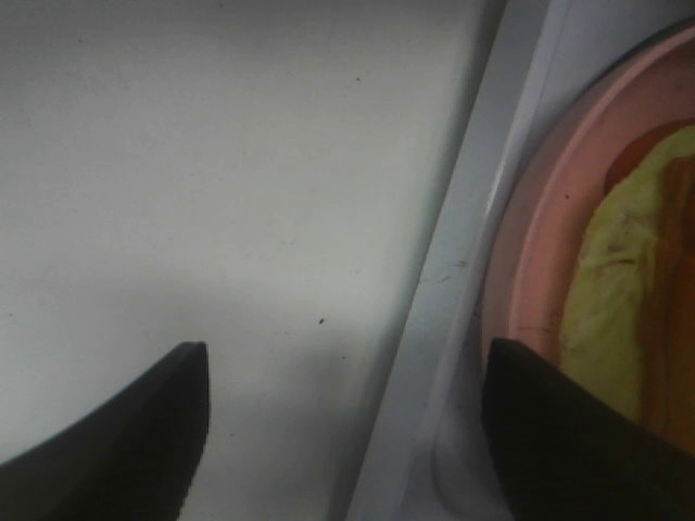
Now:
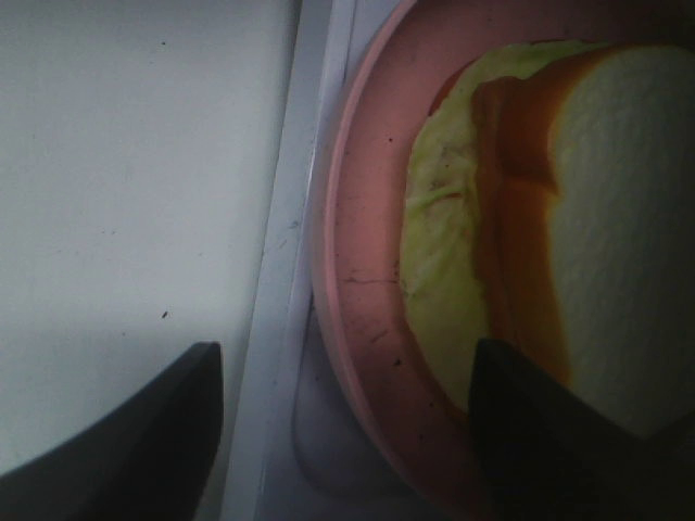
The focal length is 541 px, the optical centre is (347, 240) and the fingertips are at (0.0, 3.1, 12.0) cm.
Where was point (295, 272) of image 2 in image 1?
[458, 308]
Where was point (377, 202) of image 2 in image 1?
[545, 253]
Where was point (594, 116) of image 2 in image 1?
out of view
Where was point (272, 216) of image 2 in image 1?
[433, 249]
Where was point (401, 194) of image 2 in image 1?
[571, 251]
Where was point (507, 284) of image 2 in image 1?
[669, 356]
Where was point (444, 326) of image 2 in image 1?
[595, 383]
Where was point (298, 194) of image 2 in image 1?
[468, 236]
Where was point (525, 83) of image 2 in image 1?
out of view
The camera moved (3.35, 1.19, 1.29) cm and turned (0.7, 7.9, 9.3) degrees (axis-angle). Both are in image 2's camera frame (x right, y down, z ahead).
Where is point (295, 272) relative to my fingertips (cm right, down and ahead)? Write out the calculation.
Match in image 1: (458, 308)
Lens distortion: small
Without the rotation = (458, 308) rotated by (-0.7, -7.9, -9.3) degrees = (392, 301)
Parallax in x = 392 − 295 = 97 px
Pixels from centre = 392 − 347 = 45 px
Depth = (focal length × move right − pixels from centre × move ahead) ÷ parallax = (541 × 3.35 − 45 × 1.29) ÷ 97 = (1812.35 − 58.05) ÷ 97 = 1754.3 ÷ 97 = 18.1 cm
Right of the camera = (x − centre x) × depth ÷ focal length = (295 − 347) × 18.1 ÷ 541 = -1.7 cm
Down from the camera = (y − centre y) × depth ÷ focal length = (272 − 240) × 18.1 ÷ 541 = 1.1 cm
From the fingertips = (right, down, depth) − fingertips = (-1.7, 1.1, 18.1) − (0.0, 3.1, 12.0) = (-1.7, -2.0, 6.1) cm
Would closing now pinch that exact spot? no
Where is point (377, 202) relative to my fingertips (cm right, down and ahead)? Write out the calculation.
Match in image 1: (545, 253)
Lens distortion: small
Without the rotation = (545, 253) rotated by (-0.7, -7.9, -9.3) degrees = (464, 234)
Parallax in x = 464 − 377 = 87 px
Pixels from centre = 464 − 347 = 117 px
Depth = (focal length × move right − pixels from centre × move ahead) ÷ parallax = (541 × 3.35 − 117 × 1.29) ÷ 87 = (1812.35 − 150.93) ÷ 87 = 1661.42 ÷ 87 = 19.1 cm
Right of the camera = (x − centre x) × depth ÷ focal length = (377 − 347) × 19.1 ÷ 541 = 1.1 cm
Down from the camera = (y − centre y) × depth ÷ focal length = (202 − 240) × 19.1 ÷ 541 = -1.3 cm
From the fingertips = (right, down, depth) − fingertips = (1.1, -1.3, 19.1) − (0.0, 3.1, 12.0) = (1.1, -4.4, 7.1) cm
Would closing now pinch that exact spot? no
